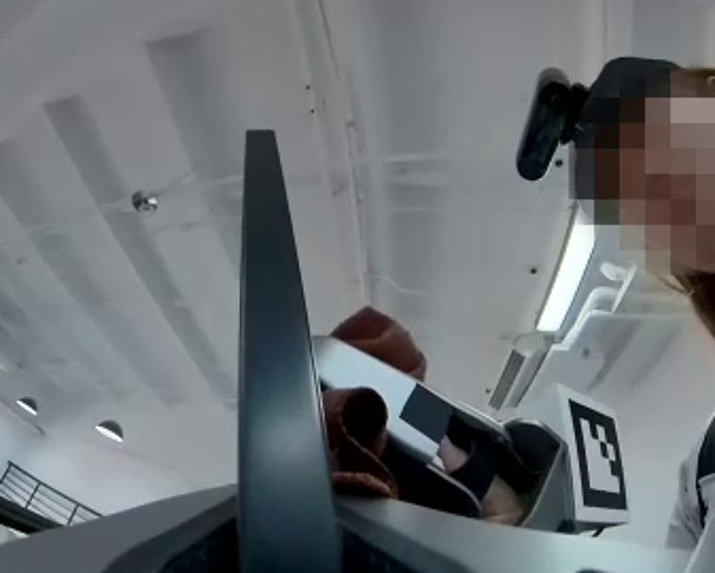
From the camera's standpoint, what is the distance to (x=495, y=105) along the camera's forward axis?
2097 millimetres

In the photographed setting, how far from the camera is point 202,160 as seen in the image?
100.51 inches

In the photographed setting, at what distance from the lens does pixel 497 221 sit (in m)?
2.606

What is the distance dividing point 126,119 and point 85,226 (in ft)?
5.278

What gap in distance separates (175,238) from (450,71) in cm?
300.7

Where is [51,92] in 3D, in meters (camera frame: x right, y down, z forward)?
(-2.778, -2.048, 2.034)

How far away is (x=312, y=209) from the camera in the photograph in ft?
9.077

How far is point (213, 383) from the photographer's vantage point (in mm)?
4944

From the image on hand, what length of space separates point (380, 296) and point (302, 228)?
101.5 cm

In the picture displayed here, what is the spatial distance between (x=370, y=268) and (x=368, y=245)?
251 mm

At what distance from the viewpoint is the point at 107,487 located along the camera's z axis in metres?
4.472

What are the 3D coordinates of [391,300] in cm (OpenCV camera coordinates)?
(33.8, 13.4, 326.1)

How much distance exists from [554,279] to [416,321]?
59.07 inches

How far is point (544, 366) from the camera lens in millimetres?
2590

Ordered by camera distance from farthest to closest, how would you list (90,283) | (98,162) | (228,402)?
(228,402) → (90,283) → (98,162)

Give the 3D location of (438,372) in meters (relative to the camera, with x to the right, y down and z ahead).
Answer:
(0.983, 1.004, 3.826)

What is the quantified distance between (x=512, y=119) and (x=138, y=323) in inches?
199.95

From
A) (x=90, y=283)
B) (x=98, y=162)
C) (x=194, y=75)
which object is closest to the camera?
(x=194, y=75)

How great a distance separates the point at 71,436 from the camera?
4.981 meters

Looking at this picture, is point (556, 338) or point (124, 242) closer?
point (556, 338)

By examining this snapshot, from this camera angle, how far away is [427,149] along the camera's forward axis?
7.681 ft

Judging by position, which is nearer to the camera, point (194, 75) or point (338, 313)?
point (194, 75)
